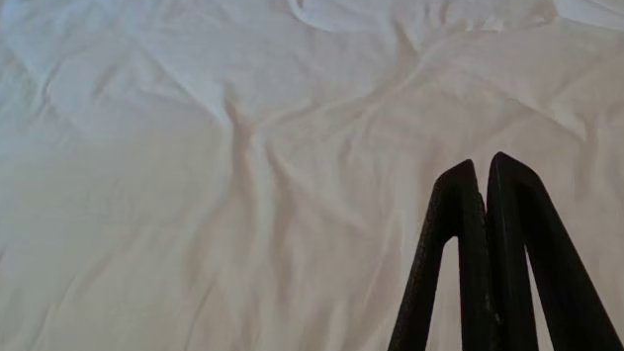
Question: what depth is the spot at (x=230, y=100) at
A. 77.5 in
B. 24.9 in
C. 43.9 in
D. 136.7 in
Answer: B

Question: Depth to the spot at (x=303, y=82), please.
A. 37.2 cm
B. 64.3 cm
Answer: B

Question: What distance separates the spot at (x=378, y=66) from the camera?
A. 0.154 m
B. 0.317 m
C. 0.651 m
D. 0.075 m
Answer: C

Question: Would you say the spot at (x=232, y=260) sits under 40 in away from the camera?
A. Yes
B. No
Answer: A

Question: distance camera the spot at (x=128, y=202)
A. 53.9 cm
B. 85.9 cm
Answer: A

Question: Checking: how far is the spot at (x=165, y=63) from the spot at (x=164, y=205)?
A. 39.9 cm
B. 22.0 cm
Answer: B

